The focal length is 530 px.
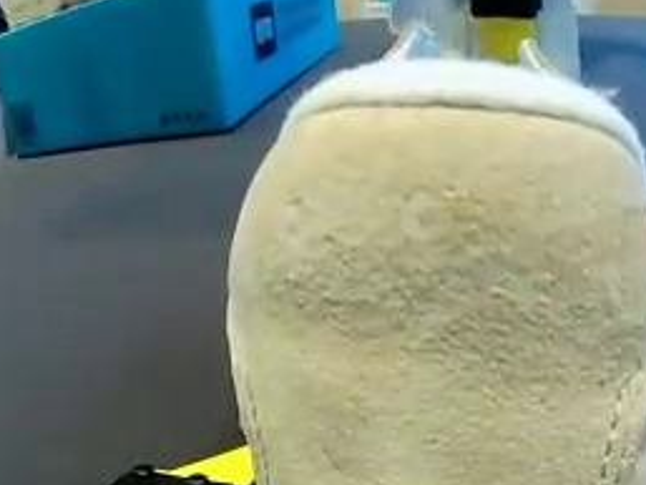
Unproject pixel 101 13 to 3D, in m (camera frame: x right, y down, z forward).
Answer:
(-0.213, -0.198, 0.423)

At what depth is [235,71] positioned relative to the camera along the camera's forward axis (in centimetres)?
45.4

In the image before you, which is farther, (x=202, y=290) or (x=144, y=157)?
(x=144, y=157)

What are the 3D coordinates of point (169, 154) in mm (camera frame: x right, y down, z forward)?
(-132, -72, 434)

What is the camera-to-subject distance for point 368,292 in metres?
0.061

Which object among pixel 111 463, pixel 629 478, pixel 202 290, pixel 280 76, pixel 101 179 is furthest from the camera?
pixel 280 76

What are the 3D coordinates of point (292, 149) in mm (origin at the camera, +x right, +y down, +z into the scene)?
(-4, -11, 66)

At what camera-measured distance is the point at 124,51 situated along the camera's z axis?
1.438 ft

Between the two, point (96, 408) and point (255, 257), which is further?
point (96, 408)

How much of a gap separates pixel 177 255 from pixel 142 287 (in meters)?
0.030

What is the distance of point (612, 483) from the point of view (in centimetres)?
5.3

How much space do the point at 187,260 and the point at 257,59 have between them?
28.3cm

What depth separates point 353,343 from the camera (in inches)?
2.47

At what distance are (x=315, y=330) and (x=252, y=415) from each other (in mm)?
18

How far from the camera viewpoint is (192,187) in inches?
14.29

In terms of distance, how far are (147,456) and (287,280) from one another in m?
0.137

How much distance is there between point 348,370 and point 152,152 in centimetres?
42.7

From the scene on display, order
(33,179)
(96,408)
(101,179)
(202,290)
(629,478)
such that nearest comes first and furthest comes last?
(629,478) → (96,408) → (202,290) → (101,179) → (33,179)

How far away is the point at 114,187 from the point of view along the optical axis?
0.394 meters

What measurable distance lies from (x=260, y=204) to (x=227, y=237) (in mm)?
227

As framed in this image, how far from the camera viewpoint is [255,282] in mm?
68

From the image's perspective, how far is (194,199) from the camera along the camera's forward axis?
34.4cm
